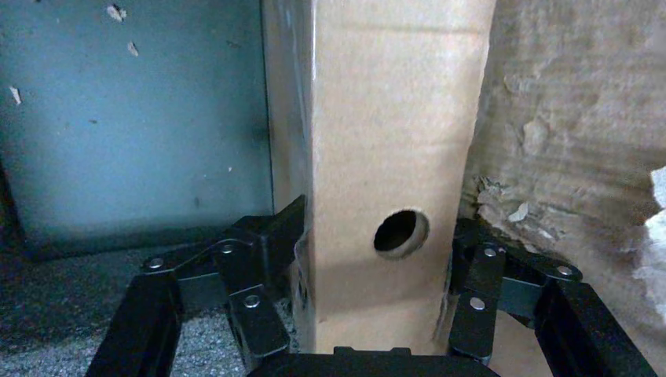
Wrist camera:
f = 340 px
How far off is the point at (200, 102) from whoever took this picture? Answer in a sentence.
The point at (200, 102) sits 23.8 centimeters from the camera.

Need to know if the point at (475, 74) is further from the camera than the point at (113, 155).
No.

Okay, the point at (476, 49) versus the point at (84, 247): which one's closer to the camera? Answer in a sentence.
Between the point at (476, 49) and the point at (84, 247), the lens is nearest to the point at (476, 49).

How far back from the lens is the point at (107, 64)? Answer in a sentence.
The point at (107, 64) lies at roughly 21.5 centimeters from the camera.

What depth would a depth sensor at the camera report for the point at (268, 114)? Answer in a sentence.
Relative to the camera, the point at (268, 114) sits at a depth of 23.2 centimeters.

